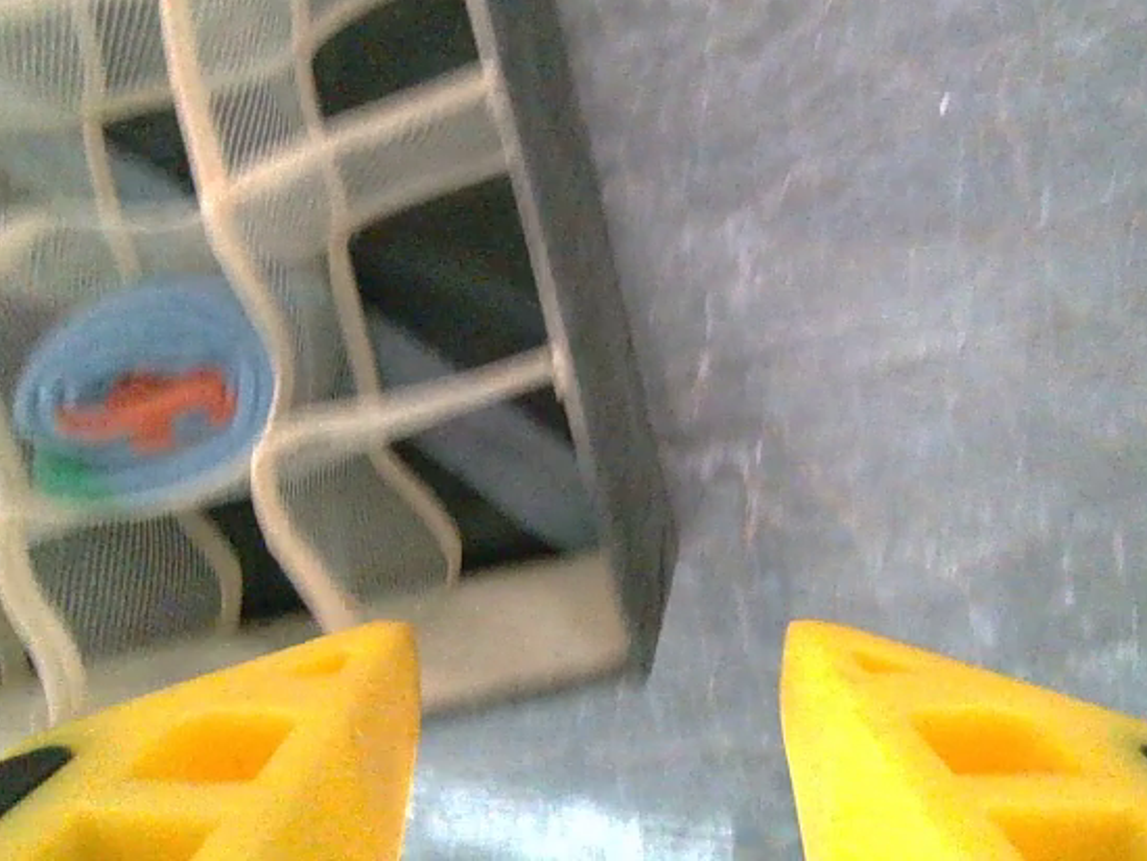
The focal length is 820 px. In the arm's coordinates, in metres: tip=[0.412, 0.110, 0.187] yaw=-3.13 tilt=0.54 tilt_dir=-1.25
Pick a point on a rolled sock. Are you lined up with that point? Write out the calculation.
Rolled sock: at (130, 404)
Going straight down, the gripper lands at: (696, 493)
Offset right in the image ≈ -0.129 m
Offset up in the image ≈ 0.028 m
Image right, in the arm's axes = (cos(yaw), sin(yaw)) = (cos(-3.13), sin(-3.13)) = (-1.000, -0.012)
Image up, in the arm's axes = (-sin(yaw), cos(yaw)) = (0.012, -1.000)
Move = offset right × image right + offset up × image up = -0.129 × (-1.000, -0.012) + 0.028 × (0.012, -1.000) = (0.129, -0.026) m
Goal = tip + move = (0.412, 0.110) + (0.129, -0.026) = (0.541, 0.084) m
Distance to move = √(0.129² + (-0.026)²) = 0.132 m
Lined up (within 0.02 m)? 0.132 ≥ 0.02, so no
